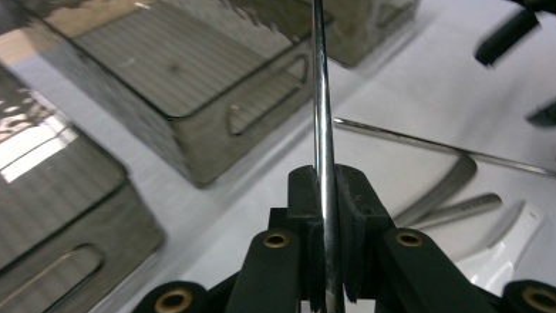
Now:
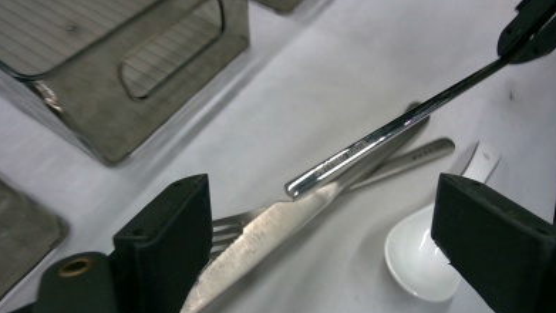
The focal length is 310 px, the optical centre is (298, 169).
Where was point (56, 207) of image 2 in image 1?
[156, 217]
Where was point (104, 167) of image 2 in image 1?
[195, 187]
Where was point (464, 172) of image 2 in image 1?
[511, 227]
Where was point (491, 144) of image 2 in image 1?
[537, 204]
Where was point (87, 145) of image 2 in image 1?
[190, 170]
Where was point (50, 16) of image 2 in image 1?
[157, 56]
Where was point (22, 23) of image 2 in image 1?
[136, 61]
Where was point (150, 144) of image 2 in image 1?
[232, 172]
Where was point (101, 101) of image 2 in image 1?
[211, 137]
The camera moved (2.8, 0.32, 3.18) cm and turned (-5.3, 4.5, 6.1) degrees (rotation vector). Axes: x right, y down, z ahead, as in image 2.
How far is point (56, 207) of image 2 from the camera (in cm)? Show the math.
In image 1: (156, 217)
Lens distortion: small
Without the rotation = (156, 217) rotated by (5.3, -4.5, -6.1) degrees = (132, 206)
Parallax in x = 132 − 56 = 76 px
Pixels from centre = 132 − 298 = -166 px
Depth = (focal length × move right − pixels from centre × move ahead) ÷ parallax = (310 × 2.8 − (-166) × 3.18) ÷ 76 = (868 − (-527.88)) ÷ 76 = 1395.88 ÷ 76 = 18.4 cm
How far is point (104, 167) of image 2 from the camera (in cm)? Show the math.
In image 1: (195, 187)
Lens distortion: small
Without the rotation = (195, 187) rotated by (5.3, -4.5, -6.1) degrees = (169, 171)
Parallax in x = 169 − 104 = 65 px
Pixels from centre = 169 − 298 = -129 px
Depth = (focal length × move right − pixels from centre × move ahead) ÷ parallax = (310 × 2.8 − (-129) × 3.18) ÷ 65 = (868 − (-410.22)) ÷ 65 = 1278.22 ÷ 65 = 19.7 cm
